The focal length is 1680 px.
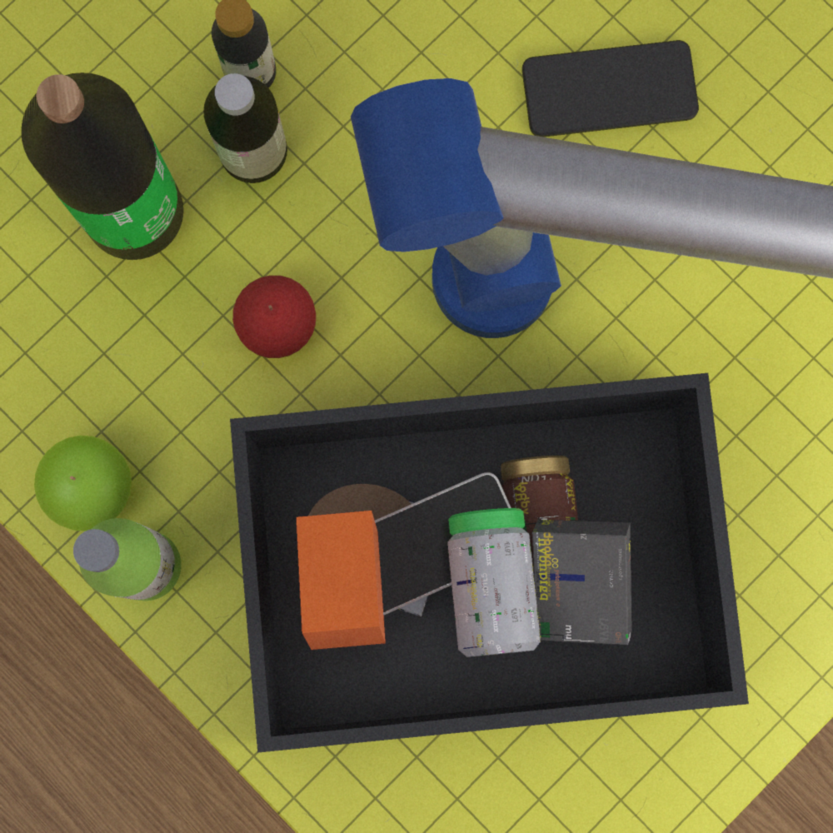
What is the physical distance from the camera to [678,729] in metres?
1.41

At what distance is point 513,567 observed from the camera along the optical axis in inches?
50.66

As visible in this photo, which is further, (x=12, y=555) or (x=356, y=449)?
(x=12, y=555)

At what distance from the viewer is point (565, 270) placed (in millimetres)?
1460

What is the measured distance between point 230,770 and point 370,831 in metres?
0.77

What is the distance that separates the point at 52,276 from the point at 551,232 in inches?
21.71

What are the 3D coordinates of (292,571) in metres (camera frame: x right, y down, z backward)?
(-0.105, 0.132, -1.422)

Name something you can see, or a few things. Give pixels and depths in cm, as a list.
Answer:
- bottle (242, 42): 137.2 cm

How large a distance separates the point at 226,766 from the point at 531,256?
1066 millimetres

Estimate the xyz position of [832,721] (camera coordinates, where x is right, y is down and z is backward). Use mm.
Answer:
(532, 390, -2141)

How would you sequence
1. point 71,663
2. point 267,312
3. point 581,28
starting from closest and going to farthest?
point 267,312, point 581,28, point 71,663

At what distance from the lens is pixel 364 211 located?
4.815ft

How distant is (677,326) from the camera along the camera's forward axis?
145.4 centimetres

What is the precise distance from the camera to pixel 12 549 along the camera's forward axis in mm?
2172

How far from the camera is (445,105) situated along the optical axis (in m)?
1.04

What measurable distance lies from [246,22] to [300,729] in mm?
576

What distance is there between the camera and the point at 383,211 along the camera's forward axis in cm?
104.5

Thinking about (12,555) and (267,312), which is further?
(12,555)
